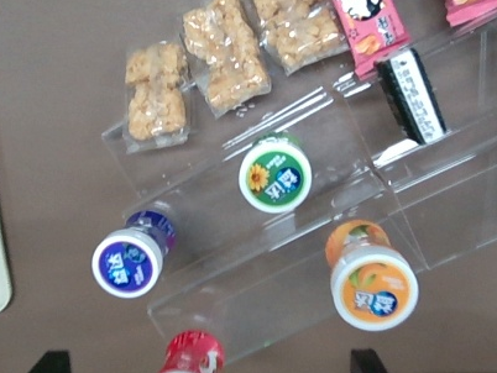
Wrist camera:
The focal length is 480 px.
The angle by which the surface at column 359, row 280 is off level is 1 deg.
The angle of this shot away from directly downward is 13 deg.
